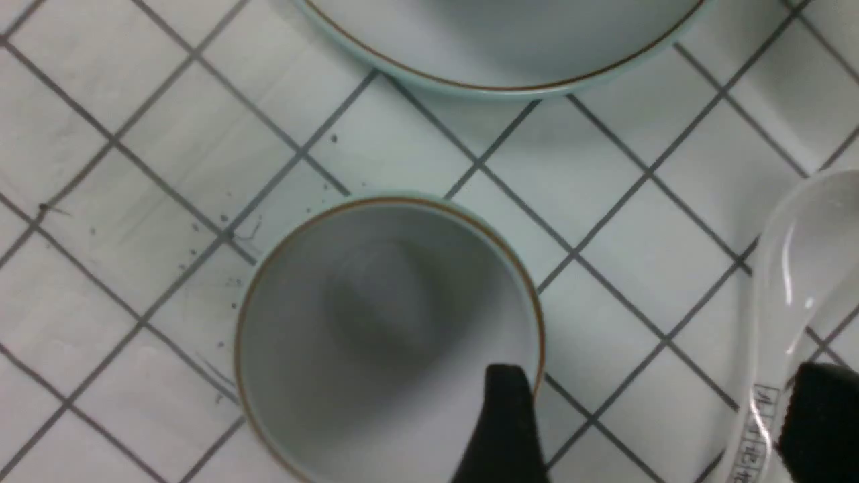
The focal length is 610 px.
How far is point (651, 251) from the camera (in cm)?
22.6
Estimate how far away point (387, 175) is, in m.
0.21
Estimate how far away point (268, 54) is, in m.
0.21
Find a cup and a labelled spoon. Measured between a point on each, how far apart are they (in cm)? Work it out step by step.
Cup: pixel (382, 322), depth ≈ 21.6 cm
Labelled spoon: pixel (792, 268), depth ≈ 22.1 cm
Gap in the image plane ≈ 14.9 cm
Depth gap = 22.1 − 21.6 = 0.5 cm
Straight-line distance = √(gap in the image plane² + depth gap²) = √(14.9² + 0.5²) = 14.9 cm
